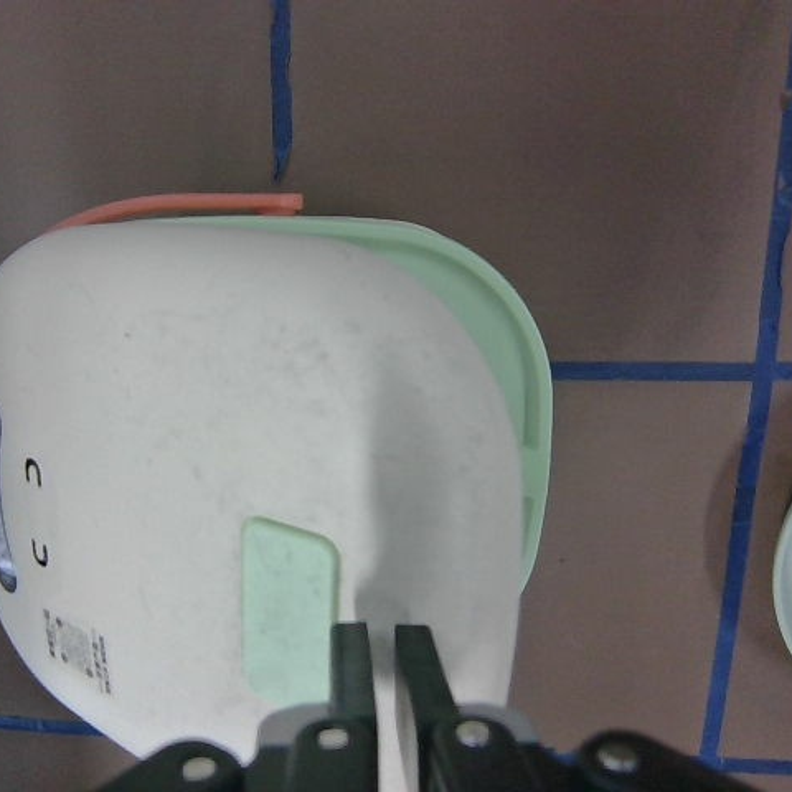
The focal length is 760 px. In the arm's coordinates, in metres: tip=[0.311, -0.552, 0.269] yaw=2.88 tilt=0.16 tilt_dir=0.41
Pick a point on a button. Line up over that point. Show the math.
Button: pixel (289, 603)
Where the gripper would land: (386, 628)
Error right in the image ≈ -0.025 m
Error up in the image ≈ 0.000 m
Image right, in the arm's axes = (cos(yaw), sin(yaw)) = (cos(2.88), sin(2.88)) = (-0.966, 0.259)
Image up, in the arm's axes = (-sin(yaw), cos(yaw)) = (-0.259, -0.966)
Move = error right × image right + error up × image up = -0.025 × (-0.966, 0.259) + 0.000 × (-0.259, -0.966) = (0.024, -0.006) m
Target = tip + move = (0.311, -0.552) + (0.024, -0.006) = (0.335, -0.558) m
Distance to move = √(0.024² + (-0.006)²) = 0.025 m
Lined up before moving (within 0.02 m)? 0.025 ≥ 0.02, so no
